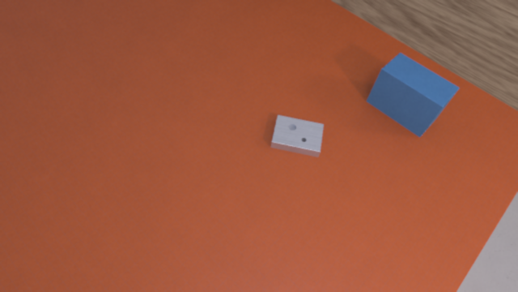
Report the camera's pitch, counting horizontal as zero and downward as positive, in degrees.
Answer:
55°
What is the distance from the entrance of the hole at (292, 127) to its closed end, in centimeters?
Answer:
0.5 cm
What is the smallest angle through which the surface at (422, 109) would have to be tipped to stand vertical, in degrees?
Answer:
0°
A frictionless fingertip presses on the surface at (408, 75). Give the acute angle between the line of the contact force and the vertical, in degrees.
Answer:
0°
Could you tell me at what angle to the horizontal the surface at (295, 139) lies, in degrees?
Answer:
0°
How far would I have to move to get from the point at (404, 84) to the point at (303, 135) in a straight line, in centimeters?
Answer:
14.8 cm
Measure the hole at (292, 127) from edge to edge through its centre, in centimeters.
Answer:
1.1 cm
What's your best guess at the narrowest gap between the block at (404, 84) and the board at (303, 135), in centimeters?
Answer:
9.2 cm
